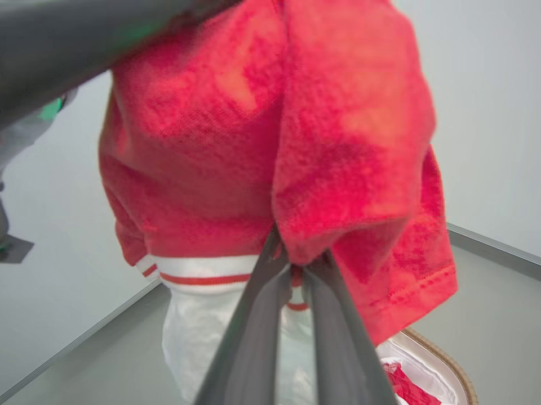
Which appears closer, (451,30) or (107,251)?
(451,30)

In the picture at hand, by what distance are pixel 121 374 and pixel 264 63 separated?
0.641 meters

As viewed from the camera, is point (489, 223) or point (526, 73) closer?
point (526, 73)

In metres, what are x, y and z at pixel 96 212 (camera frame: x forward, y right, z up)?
(0.483, -0.297, -0.018)

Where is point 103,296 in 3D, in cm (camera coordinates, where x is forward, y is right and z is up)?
(54.6, -32.3, -18.3)

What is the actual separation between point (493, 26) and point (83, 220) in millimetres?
717

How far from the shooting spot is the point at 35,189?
0.409m

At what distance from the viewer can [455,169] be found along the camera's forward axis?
1.746ft

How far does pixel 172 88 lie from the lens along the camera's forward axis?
8.4cm

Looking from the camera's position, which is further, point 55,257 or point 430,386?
point 55,257

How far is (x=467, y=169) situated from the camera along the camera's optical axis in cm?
51.7

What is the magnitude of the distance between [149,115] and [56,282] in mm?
529

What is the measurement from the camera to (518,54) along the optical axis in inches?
14.90

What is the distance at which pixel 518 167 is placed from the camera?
1.486 ft

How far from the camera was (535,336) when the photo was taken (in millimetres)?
469

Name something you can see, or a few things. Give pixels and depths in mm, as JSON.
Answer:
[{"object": "basket", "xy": [455, 365], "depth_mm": 331}]

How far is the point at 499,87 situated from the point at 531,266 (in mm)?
374

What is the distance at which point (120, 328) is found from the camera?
1.964 ft
